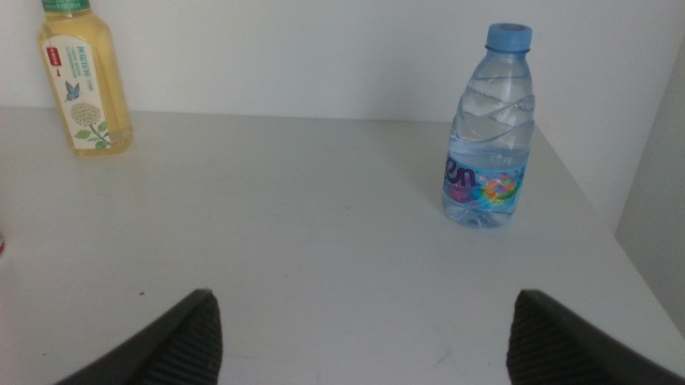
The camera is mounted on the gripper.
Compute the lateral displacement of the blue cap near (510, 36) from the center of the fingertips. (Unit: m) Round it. right by 0.11 m
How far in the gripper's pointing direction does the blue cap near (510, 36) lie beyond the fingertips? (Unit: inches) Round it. 10 in
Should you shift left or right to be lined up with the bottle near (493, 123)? right
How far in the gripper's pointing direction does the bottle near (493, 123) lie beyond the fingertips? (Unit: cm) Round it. 28 cm
